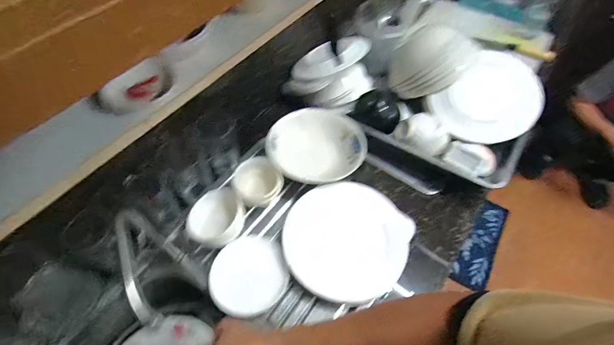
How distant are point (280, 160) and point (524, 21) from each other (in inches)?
34.95

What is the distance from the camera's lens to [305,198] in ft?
2.209

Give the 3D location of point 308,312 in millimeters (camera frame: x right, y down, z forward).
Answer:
(3, 262, 596)

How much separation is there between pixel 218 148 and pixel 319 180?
0.240 meters

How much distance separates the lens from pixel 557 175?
169.4cm

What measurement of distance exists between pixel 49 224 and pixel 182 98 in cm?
31.2

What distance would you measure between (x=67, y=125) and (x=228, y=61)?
24.3 cm

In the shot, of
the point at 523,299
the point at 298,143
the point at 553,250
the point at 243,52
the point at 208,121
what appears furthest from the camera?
the point at 553,250

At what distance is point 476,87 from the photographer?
880 millimetres

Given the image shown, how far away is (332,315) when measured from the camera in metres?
0.596

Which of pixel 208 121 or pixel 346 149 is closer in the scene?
pixel 208 121

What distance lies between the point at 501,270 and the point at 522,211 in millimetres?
384

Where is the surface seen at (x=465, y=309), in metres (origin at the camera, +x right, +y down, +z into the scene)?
(0.163, 0.141, 0.331)

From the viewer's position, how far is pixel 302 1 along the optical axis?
0.513 m

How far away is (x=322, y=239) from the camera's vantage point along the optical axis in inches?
25.76

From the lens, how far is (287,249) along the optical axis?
0.629 m

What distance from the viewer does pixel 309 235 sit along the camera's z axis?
651mm

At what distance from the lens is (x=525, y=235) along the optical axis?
162.5cm

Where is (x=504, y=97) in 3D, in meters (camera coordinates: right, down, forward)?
(0.497, -0.188, 0.805)

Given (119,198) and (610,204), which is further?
(610,204)

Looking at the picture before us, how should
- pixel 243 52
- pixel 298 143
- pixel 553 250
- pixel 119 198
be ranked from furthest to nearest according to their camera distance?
pixel 553 250 > pixel 298 143 > pixel 119 198 > pixel 243 52

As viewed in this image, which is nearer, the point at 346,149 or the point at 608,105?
the point at 346,149

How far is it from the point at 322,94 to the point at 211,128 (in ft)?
0.963
